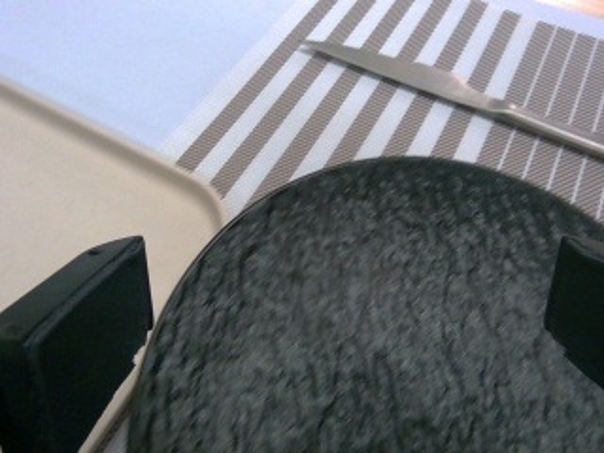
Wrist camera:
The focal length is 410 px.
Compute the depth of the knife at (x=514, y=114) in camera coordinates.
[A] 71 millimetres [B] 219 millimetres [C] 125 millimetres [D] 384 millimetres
B
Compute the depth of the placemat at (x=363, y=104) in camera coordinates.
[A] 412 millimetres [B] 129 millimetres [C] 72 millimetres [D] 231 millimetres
D
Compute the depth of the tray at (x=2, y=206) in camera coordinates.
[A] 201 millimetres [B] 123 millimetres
A
